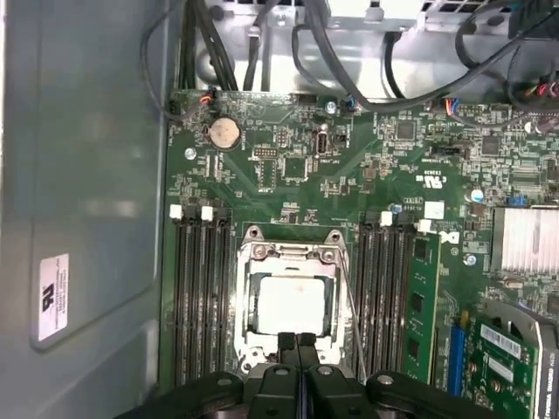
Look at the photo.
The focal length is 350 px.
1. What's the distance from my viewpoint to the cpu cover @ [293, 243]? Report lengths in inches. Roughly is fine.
9 in
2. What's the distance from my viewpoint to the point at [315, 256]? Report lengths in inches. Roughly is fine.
9 in
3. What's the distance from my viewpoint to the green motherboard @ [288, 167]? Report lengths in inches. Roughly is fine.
9 in
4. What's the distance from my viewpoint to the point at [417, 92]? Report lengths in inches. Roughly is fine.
10 in
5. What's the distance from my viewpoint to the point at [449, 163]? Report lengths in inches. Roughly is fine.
9 in
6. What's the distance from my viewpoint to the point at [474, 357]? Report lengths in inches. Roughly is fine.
8 in
